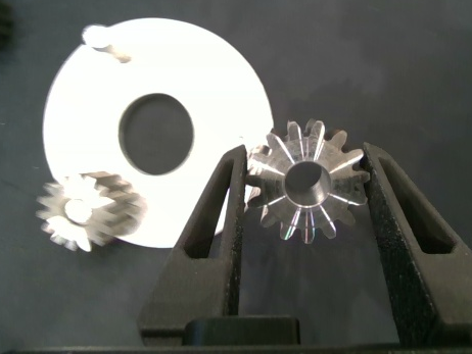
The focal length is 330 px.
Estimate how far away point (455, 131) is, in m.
0.199
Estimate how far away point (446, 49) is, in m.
0.196
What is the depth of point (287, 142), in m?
0.110
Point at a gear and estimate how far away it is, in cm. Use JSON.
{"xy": [298, 191], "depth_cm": 11.6}
